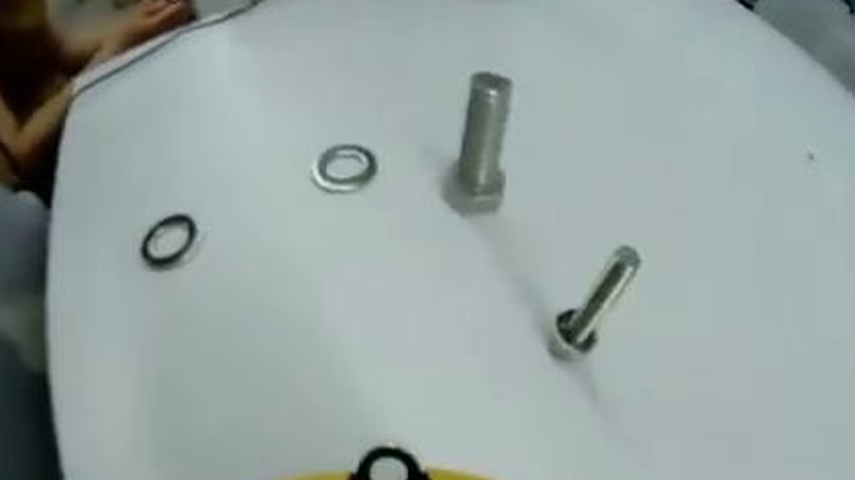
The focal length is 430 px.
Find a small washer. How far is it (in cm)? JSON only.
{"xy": [329, 176], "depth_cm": 22.8}
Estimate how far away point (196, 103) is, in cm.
28.8
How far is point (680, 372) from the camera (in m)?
0.15
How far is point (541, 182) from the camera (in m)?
0.22
